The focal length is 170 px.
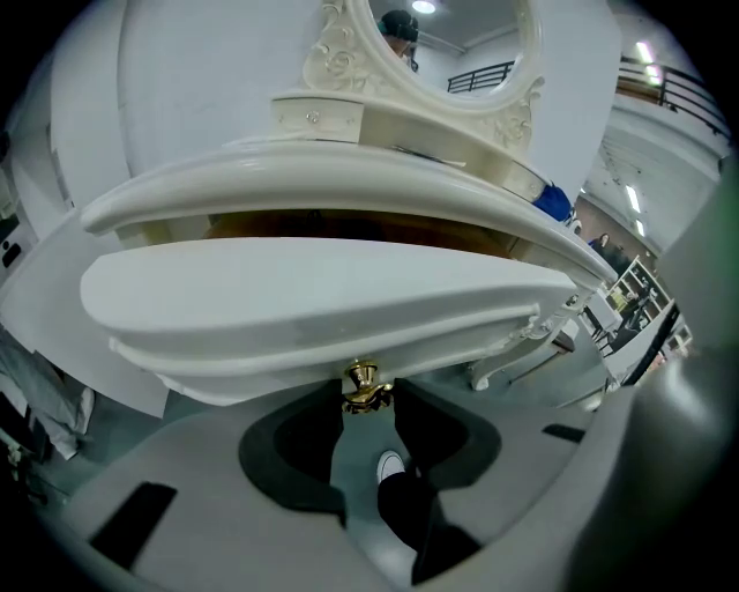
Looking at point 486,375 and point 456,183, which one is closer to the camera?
point 456,183

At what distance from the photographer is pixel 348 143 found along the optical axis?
0.883 ft

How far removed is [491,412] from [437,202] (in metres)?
1.039

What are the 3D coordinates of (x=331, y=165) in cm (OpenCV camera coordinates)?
(-1.8, -6.2, 7.1)

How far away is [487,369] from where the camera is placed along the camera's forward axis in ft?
2.160

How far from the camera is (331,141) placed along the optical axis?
10.19 inches

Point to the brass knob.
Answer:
(364, 385)

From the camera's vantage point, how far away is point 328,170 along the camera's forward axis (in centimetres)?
7.1

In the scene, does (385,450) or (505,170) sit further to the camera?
(385,450)

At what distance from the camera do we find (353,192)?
81mm

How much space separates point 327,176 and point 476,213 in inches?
3.94

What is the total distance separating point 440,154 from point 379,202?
1.528ft

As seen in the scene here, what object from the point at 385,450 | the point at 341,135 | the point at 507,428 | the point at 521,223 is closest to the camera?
the point at 521,223

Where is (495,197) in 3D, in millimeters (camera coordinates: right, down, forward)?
(92, -73, 101)

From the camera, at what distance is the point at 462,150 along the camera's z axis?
13.17 inches

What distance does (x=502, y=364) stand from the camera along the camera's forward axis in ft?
1.910

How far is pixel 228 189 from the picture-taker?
64mm
